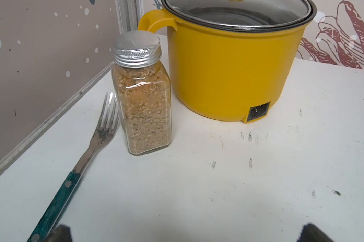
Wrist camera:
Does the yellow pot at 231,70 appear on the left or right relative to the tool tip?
right

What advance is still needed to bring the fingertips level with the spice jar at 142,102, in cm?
12.5 cm

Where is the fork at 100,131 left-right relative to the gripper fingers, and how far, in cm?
left by 9.9 cm

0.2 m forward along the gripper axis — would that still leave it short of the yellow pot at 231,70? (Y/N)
N

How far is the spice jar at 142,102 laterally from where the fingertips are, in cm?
left by 3.8 cm

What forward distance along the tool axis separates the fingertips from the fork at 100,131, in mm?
169 mm

